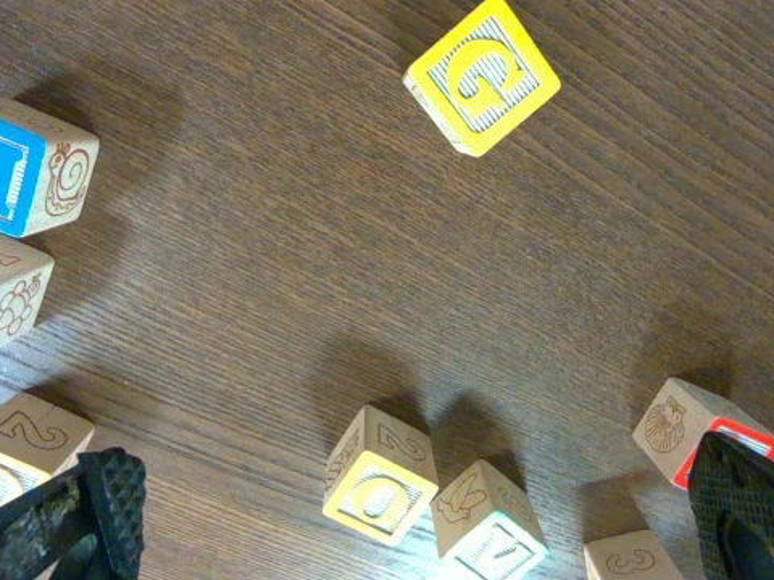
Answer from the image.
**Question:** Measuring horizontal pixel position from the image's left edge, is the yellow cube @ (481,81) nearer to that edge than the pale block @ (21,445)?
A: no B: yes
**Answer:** A

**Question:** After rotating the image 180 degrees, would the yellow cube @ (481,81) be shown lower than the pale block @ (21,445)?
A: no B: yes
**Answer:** B

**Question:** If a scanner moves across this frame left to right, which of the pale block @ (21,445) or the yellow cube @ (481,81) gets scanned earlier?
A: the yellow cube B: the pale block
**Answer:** B

